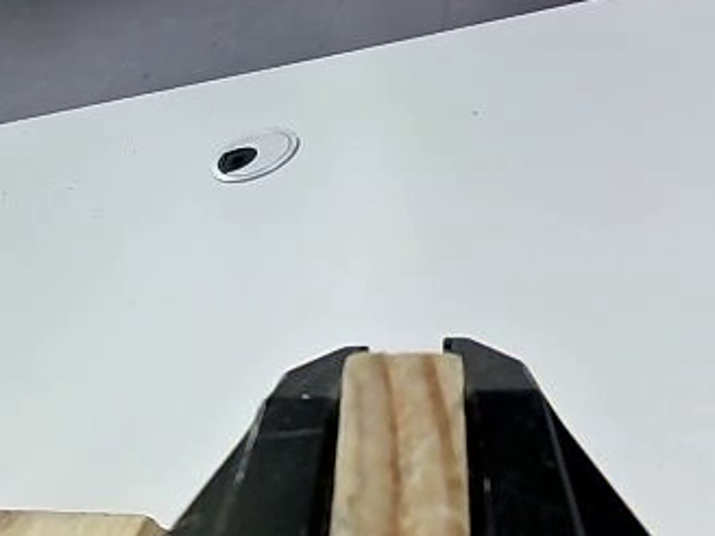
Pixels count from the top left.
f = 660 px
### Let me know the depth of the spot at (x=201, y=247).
34 centimeters.

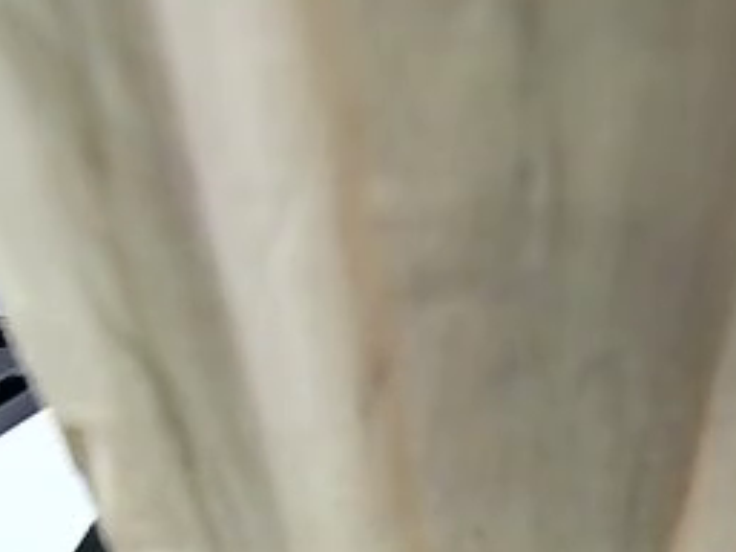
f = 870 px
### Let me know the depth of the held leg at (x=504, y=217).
4 centimeters.

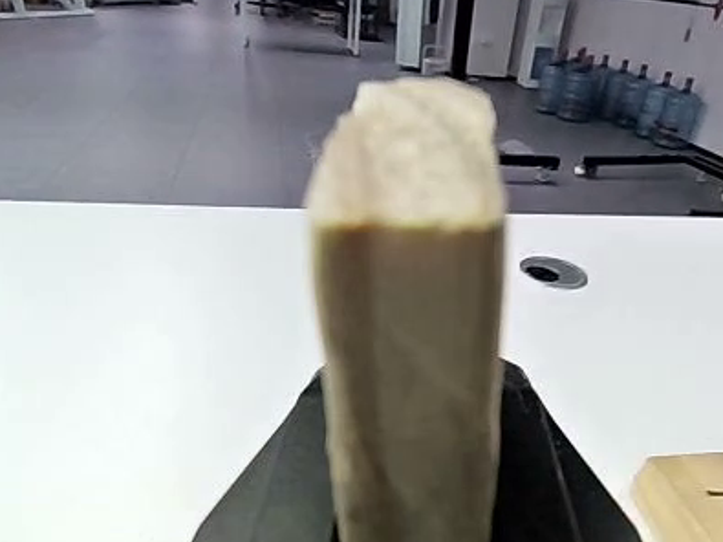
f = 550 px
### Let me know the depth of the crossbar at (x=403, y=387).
5 centimeters.

